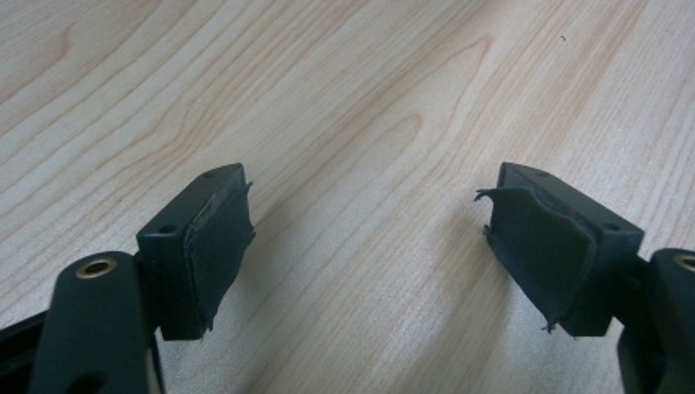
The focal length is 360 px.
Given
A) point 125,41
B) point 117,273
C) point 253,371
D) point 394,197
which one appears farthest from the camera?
point 125,41

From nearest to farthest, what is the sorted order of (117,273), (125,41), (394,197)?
(117,273)
(394,197)
(125,41)

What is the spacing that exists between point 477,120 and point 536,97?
1.00 inches

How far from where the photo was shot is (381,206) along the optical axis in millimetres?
110

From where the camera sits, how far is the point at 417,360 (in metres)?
0.093

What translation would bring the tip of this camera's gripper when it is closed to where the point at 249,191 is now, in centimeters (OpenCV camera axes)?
(-4.1, -0.4, 0.1)

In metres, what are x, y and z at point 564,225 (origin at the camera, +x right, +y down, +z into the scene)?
(0.043, 0.006, 0.070)

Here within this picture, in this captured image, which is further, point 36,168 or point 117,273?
point 36,168

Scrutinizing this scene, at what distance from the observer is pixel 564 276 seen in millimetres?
71

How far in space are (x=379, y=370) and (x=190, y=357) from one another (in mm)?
49

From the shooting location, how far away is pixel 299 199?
111 millimetres

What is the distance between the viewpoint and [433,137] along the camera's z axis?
0.121 m

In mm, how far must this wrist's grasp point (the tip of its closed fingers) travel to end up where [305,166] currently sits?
27

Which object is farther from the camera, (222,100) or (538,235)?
(222,100)

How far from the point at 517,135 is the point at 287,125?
0.079 m

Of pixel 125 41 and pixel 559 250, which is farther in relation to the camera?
pixel 125 41

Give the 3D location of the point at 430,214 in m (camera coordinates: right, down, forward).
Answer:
(0.025, 0.005, 0.110)

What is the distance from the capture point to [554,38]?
0.140m

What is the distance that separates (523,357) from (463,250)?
0.104ft

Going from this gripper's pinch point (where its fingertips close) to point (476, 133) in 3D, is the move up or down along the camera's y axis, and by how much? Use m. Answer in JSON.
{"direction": "up", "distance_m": 0.024}

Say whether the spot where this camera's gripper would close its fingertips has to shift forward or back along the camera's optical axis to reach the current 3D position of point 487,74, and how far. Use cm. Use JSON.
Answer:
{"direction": "forward", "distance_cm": 2.1}

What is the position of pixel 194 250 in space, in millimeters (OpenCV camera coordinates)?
(-29, 10, 67)

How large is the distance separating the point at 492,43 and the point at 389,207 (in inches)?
3.23

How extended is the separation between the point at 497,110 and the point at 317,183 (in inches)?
2.72

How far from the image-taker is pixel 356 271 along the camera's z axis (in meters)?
0.102

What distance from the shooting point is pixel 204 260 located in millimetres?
72

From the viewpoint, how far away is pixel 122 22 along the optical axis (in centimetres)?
14.1
